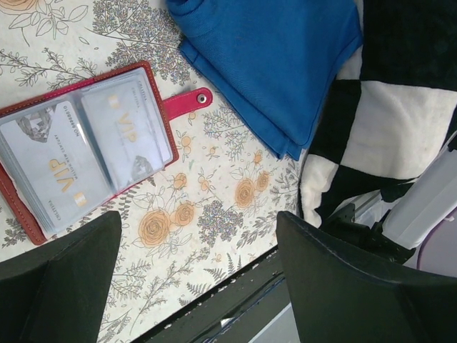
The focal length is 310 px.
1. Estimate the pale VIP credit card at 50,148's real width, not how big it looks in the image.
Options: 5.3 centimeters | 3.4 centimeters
5.3 centimeters
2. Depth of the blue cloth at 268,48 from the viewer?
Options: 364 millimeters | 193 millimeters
364 millimeters
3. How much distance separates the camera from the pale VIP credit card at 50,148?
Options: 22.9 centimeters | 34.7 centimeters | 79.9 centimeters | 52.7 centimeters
22.9 centimeters
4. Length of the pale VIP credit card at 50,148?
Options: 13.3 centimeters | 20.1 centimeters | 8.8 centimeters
8.8 centimeters
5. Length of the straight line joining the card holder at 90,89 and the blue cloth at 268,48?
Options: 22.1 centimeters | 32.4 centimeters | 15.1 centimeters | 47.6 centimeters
22.1 centimeters
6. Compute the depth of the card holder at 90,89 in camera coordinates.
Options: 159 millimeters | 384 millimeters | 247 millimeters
247 millimeters
